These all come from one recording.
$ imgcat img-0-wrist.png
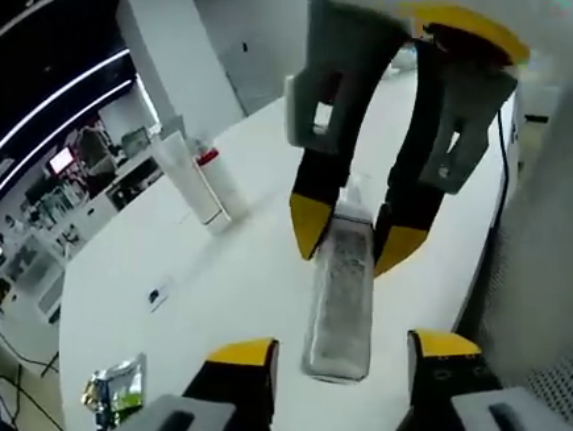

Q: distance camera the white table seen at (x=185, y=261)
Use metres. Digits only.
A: 0.46
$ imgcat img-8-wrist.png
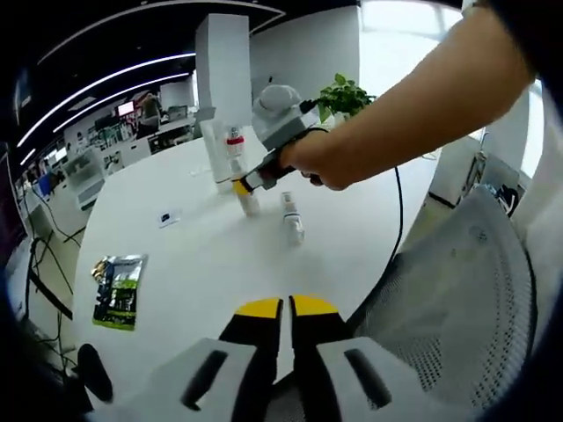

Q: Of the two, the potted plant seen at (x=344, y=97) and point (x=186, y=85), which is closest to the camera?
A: potted plant seen at (x=344, y=97)
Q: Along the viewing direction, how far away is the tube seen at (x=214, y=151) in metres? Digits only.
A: 0.38
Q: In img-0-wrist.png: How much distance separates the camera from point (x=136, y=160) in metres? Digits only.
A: 2.48
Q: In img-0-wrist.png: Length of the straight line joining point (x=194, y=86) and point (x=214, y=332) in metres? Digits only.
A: 2.91
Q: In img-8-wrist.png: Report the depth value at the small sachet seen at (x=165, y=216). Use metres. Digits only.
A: 0.37
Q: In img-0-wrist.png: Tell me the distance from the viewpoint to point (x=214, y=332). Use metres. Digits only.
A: 0.30
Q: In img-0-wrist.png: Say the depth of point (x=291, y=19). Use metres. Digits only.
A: 2.45
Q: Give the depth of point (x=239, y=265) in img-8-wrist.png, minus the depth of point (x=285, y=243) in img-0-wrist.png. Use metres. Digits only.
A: -0.11
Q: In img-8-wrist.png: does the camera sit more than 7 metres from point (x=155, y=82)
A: Nope.
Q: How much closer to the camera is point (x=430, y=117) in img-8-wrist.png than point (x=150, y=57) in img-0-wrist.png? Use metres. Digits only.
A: 2.14
